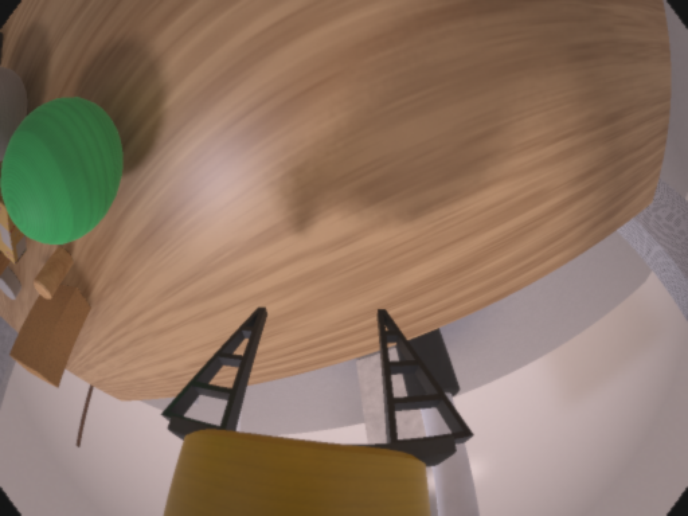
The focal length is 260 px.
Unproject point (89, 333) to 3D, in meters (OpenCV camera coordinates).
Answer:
(-0.324, 0.097, 0.201)

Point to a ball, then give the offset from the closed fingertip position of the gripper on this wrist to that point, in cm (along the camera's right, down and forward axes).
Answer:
[81,176], offset (-8.4, -5.5, -6.5)

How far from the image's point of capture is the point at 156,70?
0.231ft

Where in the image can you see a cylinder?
[58,268]

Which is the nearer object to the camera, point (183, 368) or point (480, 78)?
point (480, 78)

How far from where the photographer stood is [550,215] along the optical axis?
0.150 metres

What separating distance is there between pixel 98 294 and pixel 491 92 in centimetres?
32.6

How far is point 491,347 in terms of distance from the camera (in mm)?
2199

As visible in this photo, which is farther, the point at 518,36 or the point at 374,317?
the point at 374,317

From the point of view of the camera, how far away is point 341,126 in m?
0.104

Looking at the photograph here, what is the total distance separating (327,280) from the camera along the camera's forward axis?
16.9cm

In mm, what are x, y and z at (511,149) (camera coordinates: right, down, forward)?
(95, -61, 115)

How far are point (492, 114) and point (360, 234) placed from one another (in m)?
0.100

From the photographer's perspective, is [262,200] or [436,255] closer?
[262,200]

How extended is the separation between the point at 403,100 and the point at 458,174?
0.051 m

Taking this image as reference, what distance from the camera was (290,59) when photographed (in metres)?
0.081

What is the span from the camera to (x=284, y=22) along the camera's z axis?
0.227ft

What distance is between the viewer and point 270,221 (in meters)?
0.134

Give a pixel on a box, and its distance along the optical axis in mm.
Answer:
(70, 325), 133 mm

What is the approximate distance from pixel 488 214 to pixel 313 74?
129mm
